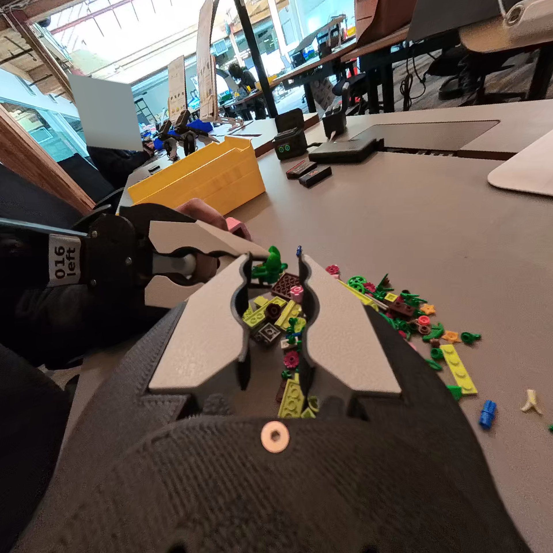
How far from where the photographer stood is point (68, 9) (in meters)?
4.129

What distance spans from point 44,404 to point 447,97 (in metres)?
3.387

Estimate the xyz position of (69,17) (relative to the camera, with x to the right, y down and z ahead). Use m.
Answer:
(-3.743, -4.692, 4.202)

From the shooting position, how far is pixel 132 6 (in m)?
4.349

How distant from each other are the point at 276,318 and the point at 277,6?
282.21 inches

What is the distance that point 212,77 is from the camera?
40.67 inches

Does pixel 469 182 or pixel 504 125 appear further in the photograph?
pixel 504 125

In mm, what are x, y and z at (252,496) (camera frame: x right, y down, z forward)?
(-4, 40, 42)

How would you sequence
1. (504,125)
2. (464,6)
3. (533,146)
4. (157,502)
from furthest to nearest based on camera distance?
(504,125)
(533,146)
(464,6)
(157,502)

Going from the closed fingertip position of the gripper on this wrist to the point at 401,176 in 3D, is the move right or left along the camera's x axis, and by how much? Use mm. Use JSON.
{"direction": "right", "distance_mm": 184}

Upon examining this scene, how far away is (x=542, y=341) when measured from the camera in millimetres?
146

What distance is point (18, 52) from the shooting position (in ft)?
14.320

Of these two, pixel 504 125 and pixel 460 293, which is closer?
pixel 460 293

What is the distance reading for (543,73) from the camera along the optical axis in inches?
48.88

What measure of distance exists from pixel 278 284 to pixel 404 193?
21.0 centimetres

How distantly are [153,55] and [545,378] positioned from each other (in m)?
7.085

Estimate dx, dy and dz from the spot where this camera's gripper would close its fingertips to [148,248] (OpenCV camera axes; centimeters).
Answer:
(-10.4, -0.8, 3.7)

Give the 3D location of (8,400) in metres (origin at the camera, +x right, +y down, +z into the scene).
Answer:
(-0.258, 0.119, 0.223)

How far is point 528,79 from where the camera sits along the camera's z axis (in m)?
1.962

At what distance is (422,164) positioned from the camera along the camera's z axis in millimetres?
347

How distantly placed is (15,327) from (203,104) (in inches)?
52.65

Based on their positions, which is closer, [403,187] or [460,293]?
[460,293]

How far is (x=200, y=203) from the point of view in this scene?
0.217 m

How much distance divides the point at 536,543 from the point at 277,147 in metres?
0.666

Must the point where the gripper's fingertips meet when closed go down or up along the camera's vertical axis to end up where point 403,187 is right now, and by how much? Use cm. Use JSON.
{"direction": "up", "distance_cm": 10.8}

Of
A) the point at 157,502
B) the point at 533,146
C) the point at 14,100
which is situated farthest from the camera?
the point at 14,100

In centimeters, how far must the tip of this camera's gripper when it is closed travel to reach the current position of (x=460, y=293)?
15.5
